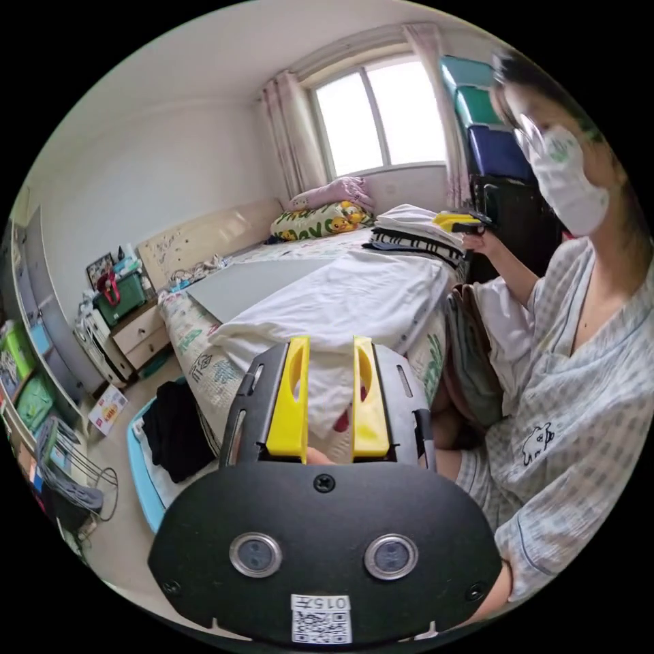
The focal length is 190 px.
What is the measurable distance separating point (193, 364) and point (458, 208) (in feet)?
7.257

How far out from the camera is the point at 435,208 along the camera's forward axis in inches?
62.54

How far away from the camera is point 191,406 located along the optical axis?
1.964 feet

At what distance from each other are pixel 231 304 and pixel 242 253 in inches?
88.17

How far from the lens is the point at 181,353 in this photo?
1.653 feet

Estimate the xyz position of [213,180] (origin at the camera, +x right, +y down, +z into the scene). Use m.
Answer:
(-1.591, -2.103, 1.842)

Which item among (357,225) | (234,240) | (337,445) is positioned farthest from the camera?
(234,240)

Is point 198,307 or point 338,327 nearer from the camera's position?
point 338,327

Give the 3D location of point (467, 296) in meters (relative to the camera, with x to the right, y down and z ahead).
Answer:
(0.403, -0.105, 0.462)

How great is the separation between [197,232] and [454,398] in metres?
2.958

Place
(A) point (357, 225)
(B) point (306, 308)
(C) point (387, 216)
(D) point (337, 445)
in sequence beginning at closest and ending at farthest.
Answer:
1. (D) point (337, 445)
2. (B) point (306, 308)
3. (C) point (387, 216)
4. (A) point (357, 225)

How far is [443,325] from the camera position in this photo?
0.499 m

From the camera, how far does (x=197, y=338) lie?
1.650 feet

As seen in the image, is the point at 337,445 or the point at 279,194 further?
the point at 279,194

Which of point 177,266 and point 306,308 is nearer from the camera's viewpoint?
point 306,308

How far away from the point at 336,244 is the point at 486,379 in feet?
3.657

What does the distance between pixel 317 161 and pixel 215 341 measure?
9.183 ft

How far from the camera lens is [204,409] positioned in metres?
0.320

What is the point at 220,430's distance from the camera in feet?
0.887

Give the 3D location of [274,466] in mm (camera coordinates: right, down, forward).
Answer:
(-17, 43, 51)

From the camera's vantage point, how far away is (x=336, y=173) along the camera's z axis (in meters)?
2.160

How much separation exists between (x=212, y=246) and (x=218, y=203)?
0.656 m

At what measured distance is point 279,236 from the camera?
217.8 cm
